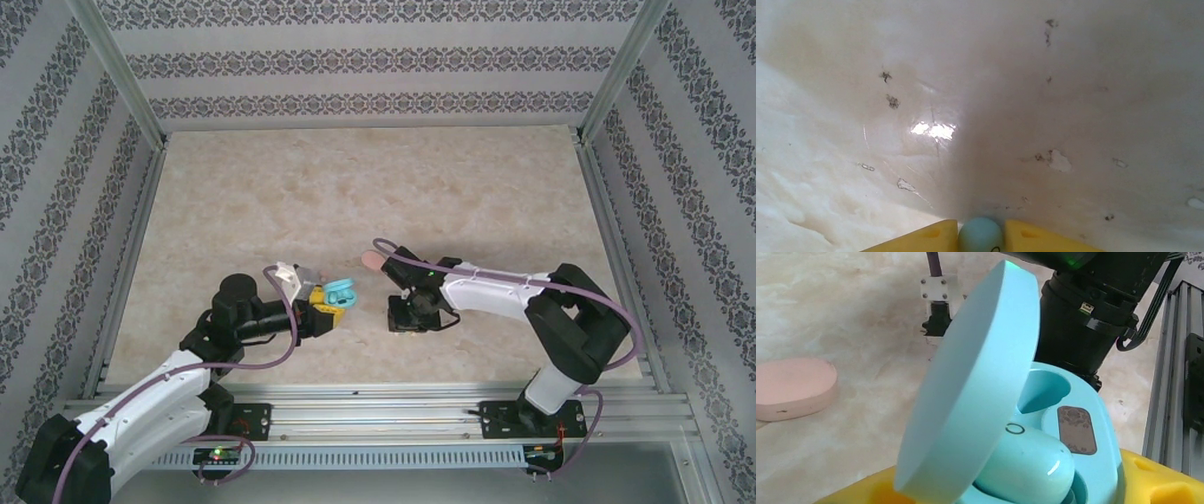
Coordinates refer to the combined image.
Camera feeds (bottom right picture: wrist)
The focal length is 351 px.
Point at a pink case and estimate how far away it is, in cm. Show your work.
Position in the image: (790, 389)
Edges: (793, 358), (793, 418)
Size in the image = 418 - 358 = 60 px
True size: about 4.4 cm
Depth = focal length * true size / size in the image = 351 * 4.4 / 60 = 25.7 cm
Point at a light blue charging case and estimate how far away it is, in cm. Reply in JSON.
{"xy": [1092, 484], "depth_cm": 7.2}
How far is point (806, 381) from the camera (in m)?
0.246
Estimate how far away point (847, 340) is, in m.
0.317
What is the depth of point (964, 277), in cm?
45.8
